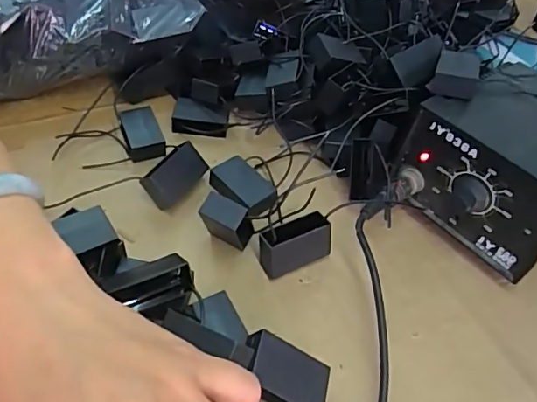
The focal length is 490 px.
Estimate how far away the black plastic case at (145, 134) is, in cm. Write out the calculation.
Edges: (134, 107), (149, 159)
True size ≈ 4.5 cm
Apparent size = √((149 − 134)² + (159 − 107)²) = 54 px
Distance = focal length × true size ÷ apparent size = 490 × 4.5 ÷ 54 = 40.8 cm
